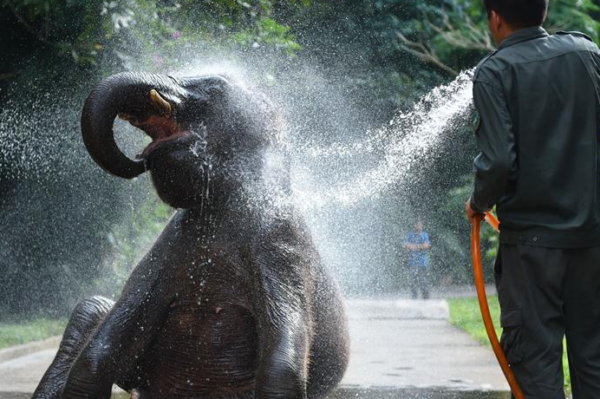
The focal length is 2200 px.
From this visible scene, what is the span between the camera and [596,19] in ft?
175

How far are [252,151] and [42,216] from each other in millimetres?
17745

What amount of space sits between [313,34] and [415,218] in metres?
5.28

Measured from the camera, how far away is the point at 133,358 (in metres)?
12.1

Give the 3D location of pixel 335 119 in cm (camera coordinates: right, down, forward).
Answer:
(68, -153, 4189)

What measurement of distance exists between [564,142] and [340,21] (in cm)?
3619

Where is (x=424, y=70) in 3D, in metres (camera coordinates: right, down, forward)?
(2.58, -2.67, 45.64)

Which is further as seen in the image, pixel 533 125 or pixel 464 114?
pixel 464 114

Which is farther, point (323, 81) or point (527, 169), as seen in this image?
point (323, 81)

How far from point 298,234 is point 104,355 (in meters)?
1.28

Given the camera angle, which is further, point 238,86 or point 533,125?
point 238,86

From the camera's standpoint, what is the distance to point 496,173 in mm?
7549

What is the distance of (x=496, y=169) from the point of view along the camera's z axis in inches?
297

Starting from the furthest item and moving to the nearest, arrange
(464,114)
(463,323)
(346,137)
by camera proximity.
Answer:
1. (346,137)
2. (463,323)
3. (464,114)

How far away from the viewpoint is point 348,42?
44.3 meters

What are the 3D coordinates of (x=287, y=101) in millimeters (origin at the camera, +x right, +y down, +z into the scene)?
(-184, -1438, 32172)

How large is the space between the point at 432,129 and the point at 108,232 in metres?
15.9

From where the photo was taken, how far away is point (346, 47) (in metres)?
44.7

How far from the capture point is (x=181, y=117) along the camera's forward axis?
11906 millimetres

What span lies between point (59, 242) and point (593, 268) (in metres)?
22.9

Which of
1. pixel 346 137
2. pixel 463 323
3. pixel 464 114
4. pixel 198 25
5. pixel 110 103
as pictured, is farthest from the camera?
pixel 346 137

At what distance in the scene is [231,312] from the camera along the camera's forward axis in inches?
476

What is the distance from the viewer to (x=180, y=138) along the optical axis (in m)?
11.7
